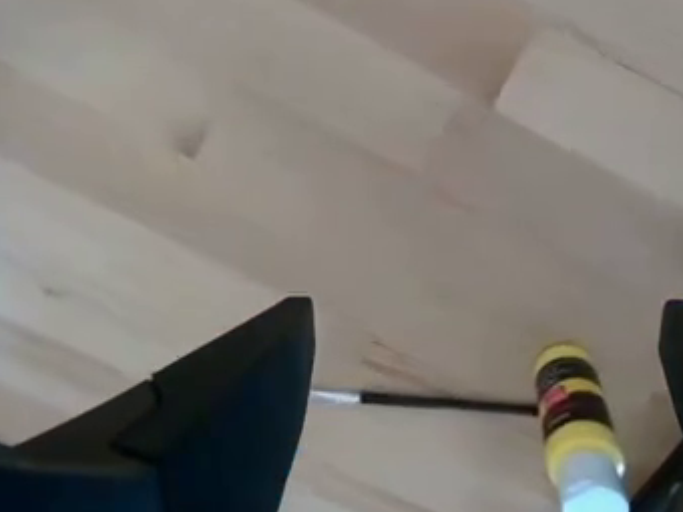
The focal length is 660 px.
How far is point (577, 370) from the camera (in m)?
0.327
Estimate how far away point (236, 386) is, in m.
0.074
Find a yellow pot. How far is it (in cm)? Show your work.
Location: (575, 438)
Endpoints: (545, 450), (614, 428)
Span in the image = sqrt((614 - 545)**2 + (450 - 428)**2) = 72 px
Real span ~ 3.2 cm
Depth = focal length * real span / span in the image = 660 * 3.2 / 72 = 29.3 cm
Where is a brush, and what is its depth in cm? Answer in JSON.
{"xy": [418, 400], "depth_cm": 36.6}
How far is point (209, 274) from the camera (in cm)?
34.7
